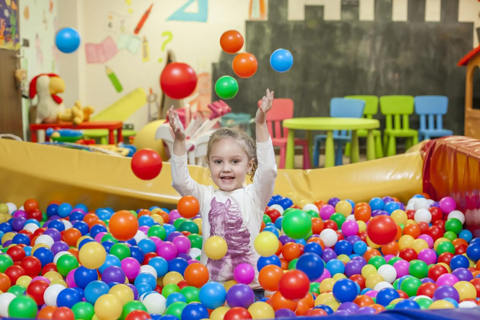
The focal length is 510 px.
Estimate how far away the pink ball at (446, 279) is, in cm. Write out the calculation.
Opposite edges: (436, 280), (459, 280)
True size: about 6.7 cm
Apparent size = 459 - 436 = 23 px
Distance = focal length * true size / apparent size = 510 * 6.7 / 23 = 148.6 cm
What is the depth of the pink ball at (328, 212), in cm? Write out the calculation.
Opposite edges: (327, 204), (327, 219)
True size: about 6.8 cm
Apparent size = 219 - 204 = 15 px
Distance = focal length * true size / apparent size = 510 * 6.8 / 15 = 231.2 cm
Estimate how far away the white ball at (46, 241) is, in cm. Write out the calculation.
Opposite edges: (36, 238), (54, 242)
True size: about 6.7 cm
Apparent size = sqrt((54 - 36)^2 + (242 - 238)^2) = 18 px
Distance = focal length * true size / apparent size = 510 * 6.7 / 18 = 189.8 cm
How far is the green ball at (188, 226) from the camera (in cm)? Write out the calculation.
Opposite edges: (178, 226), (199, 229)
True size: about 8.1 cm
Apparent size = sqrt((199 - 178)^2 + (229 - 226)^2) = 21 px
Distance = focal length * true size / apparent size = 510 * 8.1 / 21 = 196.7 cm
